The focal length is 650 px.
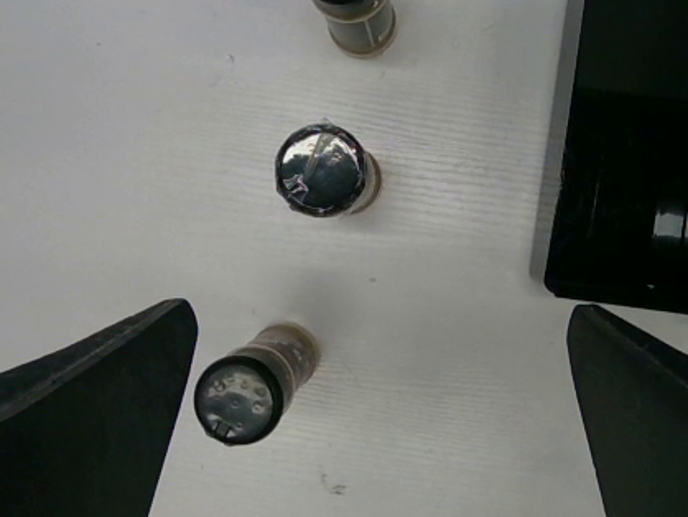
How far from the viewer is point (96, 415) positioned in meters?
0.107

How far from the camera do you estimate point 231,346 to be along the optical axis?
40.2cm

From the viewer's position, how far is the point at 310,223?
0.392 m

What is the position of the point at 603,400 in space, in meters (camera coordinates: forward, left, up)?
(0.122, -0.051, -0.028)

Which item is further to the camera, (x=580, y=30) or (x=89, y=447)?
(x=580, y=30)

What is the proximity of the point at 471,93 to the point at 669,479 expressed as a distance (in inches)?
12.35

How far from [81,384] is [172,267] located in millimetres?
309

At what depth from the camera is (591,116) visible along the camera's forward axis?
343 mm

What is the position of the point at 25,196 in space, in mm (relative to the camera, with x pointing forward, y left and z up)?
(413, 195, 38)

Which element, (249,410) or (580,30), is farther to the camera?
(580,30)

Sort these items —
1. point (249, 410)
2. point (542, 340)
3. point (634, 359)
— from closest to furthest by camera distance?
point (634, 359) → point (249, 410) → point (542, 340)

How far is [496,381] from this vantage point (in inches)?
15.07

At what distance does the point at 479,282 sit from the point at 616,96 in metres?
0.132

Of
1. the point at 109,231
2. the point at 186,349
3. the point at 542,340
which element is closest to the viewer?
the point at 186,349

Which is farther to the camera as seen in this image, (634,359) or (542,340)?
(542,340)

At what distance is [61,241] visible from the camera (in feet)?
1.351

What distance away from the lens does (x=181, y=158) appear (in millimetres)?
399

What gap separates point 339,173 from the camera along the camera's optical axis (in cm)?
28.1

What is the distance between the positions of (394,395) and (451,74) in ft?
0.642

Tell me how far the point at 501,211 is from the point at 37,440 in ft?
1.052

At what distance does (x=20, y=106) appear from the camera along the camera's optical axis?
1.345 feet

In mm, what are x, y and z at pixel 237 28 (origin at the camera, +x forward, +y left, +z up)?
(391, 63, 138)

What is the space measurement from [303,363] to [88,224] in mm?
162
